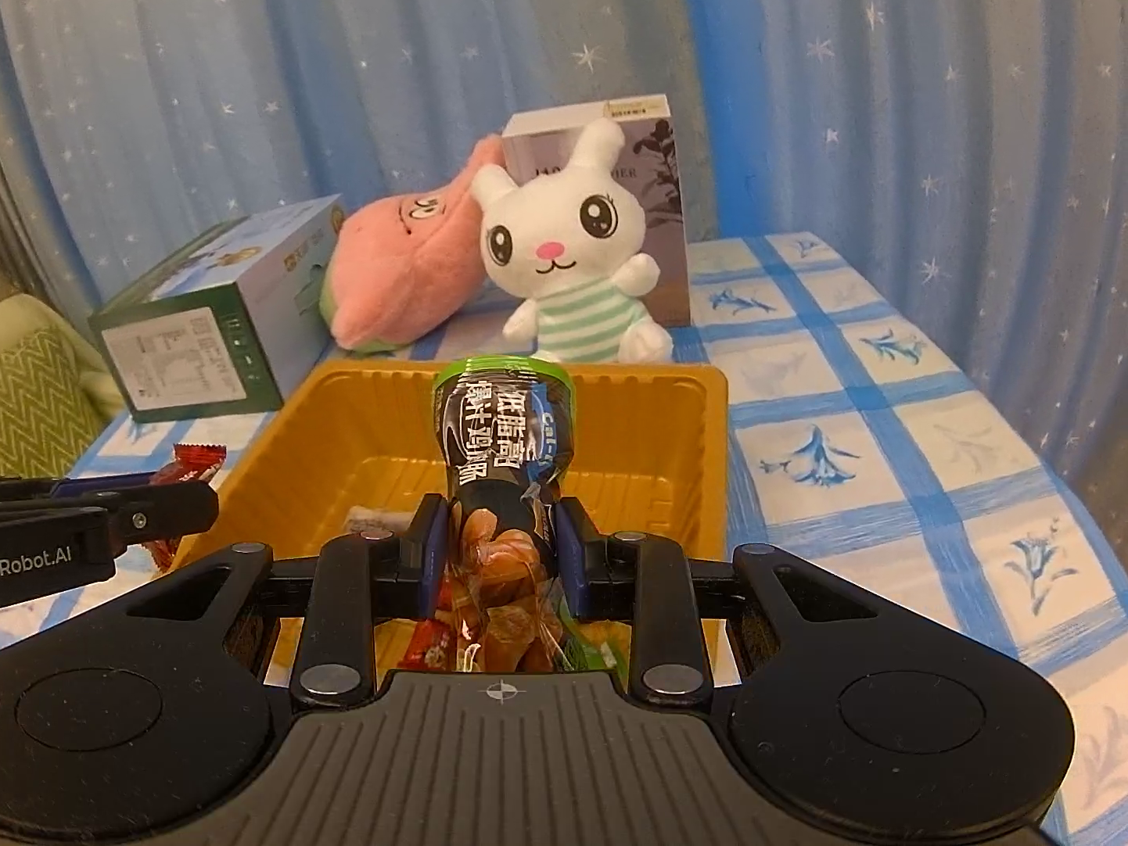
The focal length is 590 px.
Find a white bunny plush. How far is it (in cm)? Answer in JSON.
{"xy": [561, 240], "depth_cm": 38.6}
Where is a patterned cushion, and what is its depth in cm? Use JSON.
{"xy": [22, 417], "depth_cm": 88.9}
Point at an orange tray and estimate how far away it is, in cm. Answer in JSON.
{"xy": [352, 438], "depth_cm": 40.1}
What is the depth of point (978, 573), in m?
0.220
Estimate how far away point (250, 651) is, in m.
0.070
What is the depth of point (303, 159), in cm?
77.3
